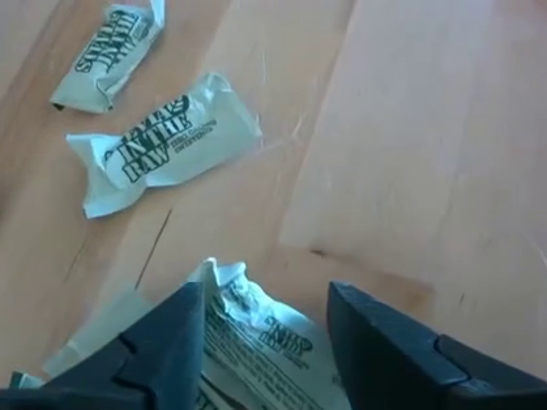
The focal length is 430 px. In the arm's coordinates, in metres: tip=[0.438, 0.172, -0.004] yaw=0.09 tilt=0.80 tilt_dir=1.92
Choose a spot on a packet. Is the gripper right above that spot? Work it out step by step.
Packet: at (257, 351)
Where the gripper would land: (276, 304)
Error right in the picture: about -0.004 m
Error up in the picture: about -0.013 m
Picture right, in the arm's axes = (cos(yaw), sin(yaw)) = (cos(0.09), sin(0.09)) = (0.996, 0.090)
Picture up, in the arm's axes = (-sin(yaw), cos(yaw)) = (-0.090, 0.996)
Move = error right * picture right + error up * picture up = -0.004 * (0.996, 0.090) + (-0.013) * (-0.090, 0.996) = (-0.003, -0.013) m
New position = tip + move = (0.438, 0.172) + (-0.003, -0.013) = (0.435, 0.159) m
Length of the move = sqrt((-0.003)^2 + (-0.013)^2) = 0.013 m
Lined up (within 0.02 m)? 0.013 < 0.02, so yes
